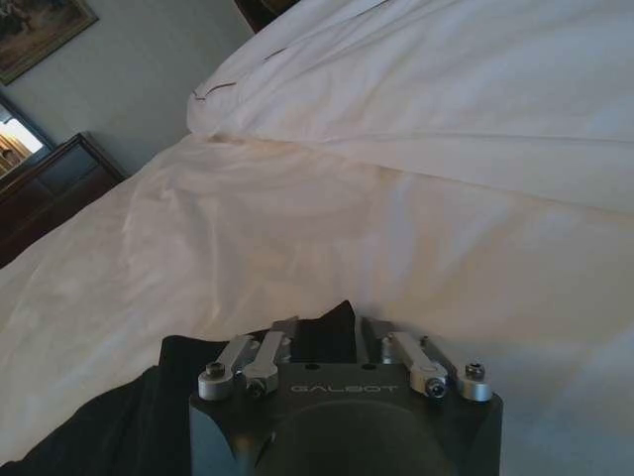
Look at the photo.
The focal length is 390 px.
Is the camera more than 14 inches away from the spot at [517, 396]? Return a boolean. False
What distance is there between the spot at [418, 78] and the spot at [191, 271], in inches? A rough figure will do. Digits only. 11
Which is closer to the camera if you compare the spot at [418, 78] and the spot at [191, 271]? spot at [418, 78]
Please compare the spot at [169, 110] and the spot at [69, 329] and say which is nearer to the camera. spot at [69, 329]
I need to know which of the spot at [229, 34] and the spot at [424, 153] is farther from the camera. spot at [229, 34]
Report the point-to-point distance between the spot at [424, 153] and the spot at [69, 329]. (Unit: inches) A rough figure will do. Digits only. 18
